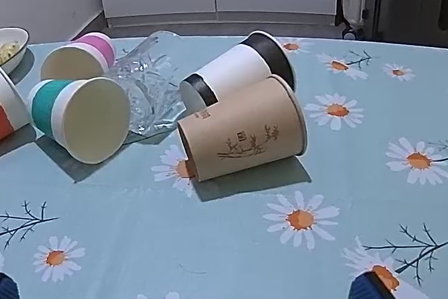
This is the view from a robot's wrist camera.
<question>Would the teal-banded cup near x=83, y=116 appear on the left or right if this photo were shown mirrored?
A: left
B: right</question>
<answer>B</answer>
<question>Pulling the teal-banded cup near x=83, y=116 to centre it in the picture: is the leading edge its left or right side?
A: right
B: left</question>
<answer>A</answer>
